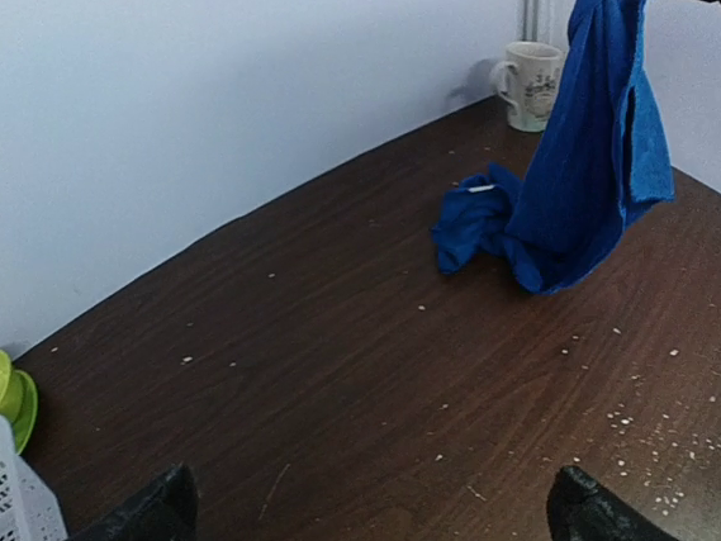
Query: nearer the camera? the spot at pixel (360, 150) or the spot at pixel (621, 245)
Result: The spot at pixel (621, 245).
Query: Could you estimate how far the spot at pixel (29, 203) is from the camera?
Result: 38.4 cm.
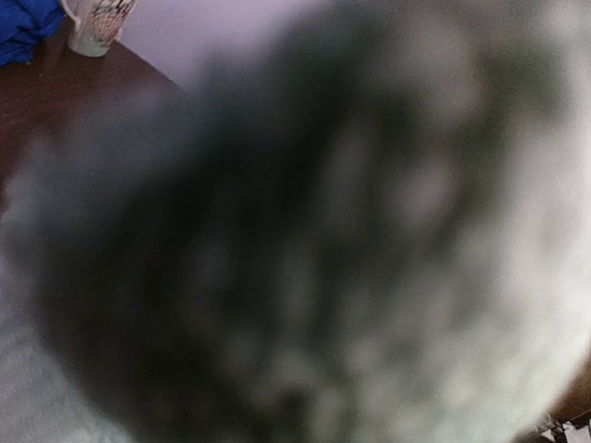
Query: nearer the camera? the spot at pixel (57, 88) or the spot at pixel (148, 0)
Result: The spot at pixel (57, 88).
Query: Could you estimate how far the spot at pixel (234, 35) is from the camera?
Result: 52.1 cm.
